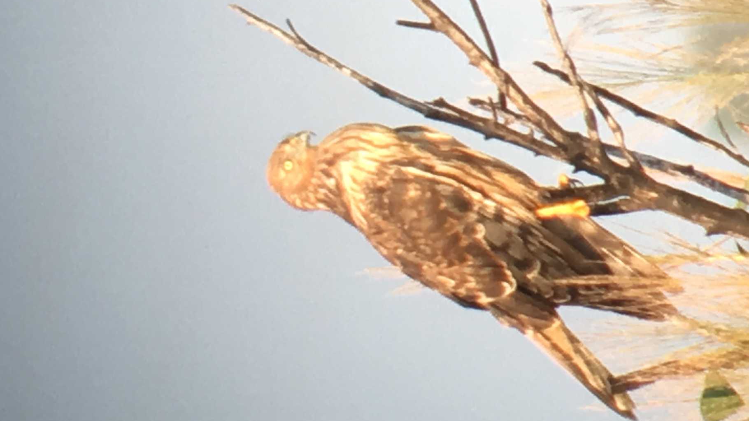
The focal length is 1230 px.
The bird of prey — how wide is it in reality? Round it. 17 centimetres
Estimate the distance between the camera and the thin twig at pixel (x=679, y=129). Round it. 138 centimetres
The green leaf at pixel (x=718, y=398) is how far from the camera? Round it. 143 centimetres
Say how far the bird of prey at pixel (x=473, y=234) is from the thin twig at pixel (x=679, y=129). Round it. 28 centimetres
